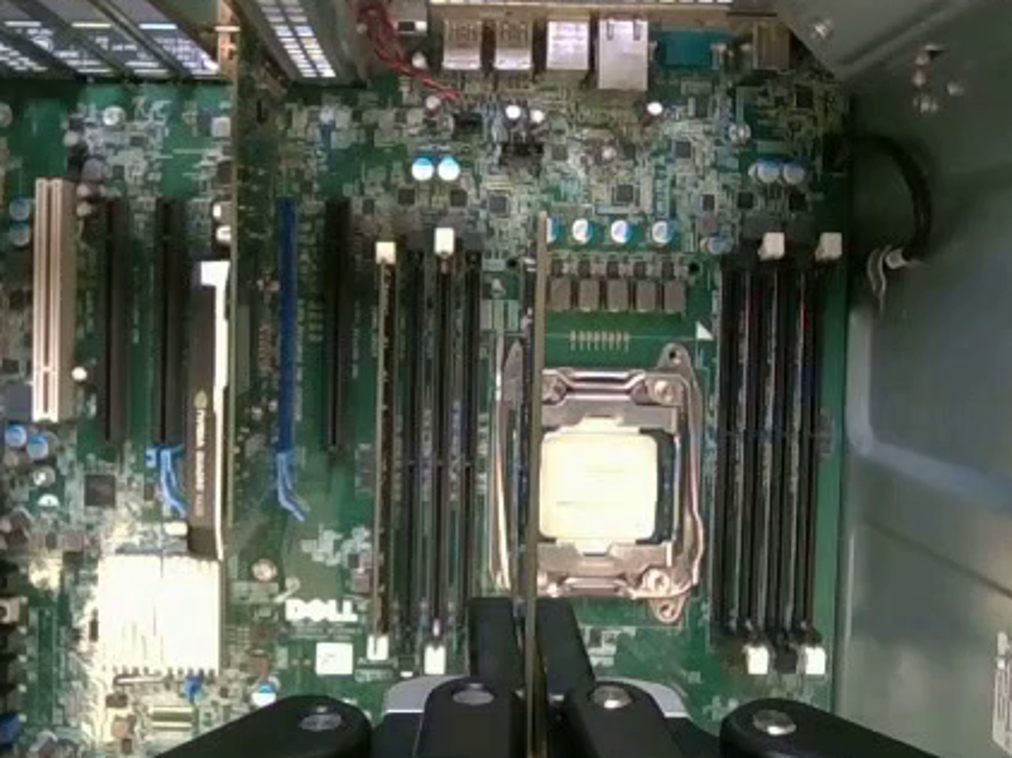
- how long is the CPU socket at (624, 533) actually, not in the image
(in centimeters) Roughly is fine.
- 8 cm
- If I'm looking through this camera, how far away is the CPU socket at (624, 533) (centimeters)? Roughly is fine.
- 34 cm
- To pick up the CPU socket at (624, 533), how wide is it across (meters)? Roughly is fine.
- 0.06 m
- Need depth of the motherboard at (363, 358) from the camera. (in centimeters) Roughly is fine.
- 35 cm
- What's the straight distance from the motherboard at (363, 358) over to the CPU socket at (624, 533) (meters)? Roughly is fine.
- 0.11 m
